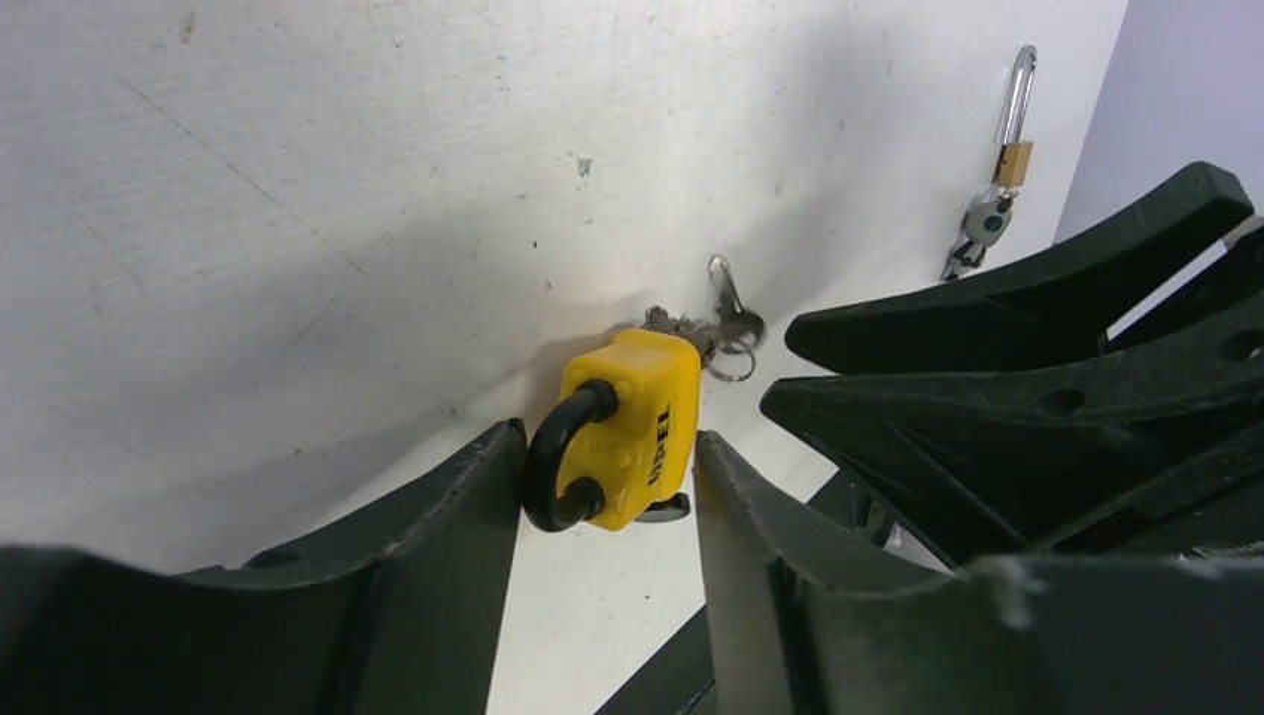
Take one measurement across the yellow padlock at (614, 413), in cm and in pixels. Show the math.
True size ≈ 5.2 cm
Edges: (601, 527), (625, 332)
Size in the image = √((625 − 601)² + (527 − 332)²) = 196 px
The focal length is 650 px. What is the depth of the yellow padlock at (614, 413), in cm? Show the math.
Depth = focal length × true size / size in the image = 650 × 5.2 / 196 = 17.2 cm
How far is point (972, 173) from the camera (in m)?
0.37
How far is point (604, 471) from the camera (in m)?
0.16
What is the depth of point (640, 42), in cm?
16.1
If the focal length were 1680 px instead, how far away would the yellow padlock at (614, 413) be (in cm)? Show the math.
Depth = focal length × true size / size in the image = 1680 × 5.2 / 196 = 44.6 cm
